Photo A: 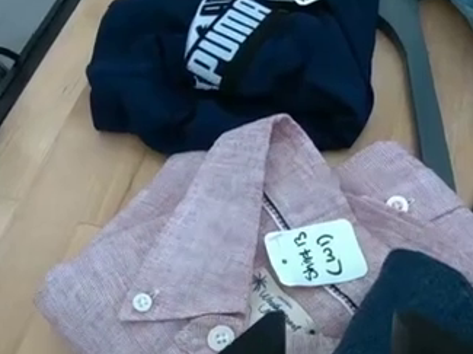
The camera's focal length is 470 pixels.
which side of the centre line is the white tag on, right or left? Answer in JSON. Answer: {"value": "right"}
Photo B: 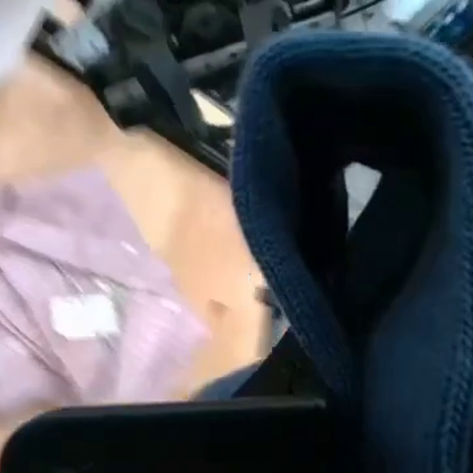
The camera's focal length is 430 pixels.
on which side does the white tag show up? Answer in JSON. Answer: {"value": "left"}
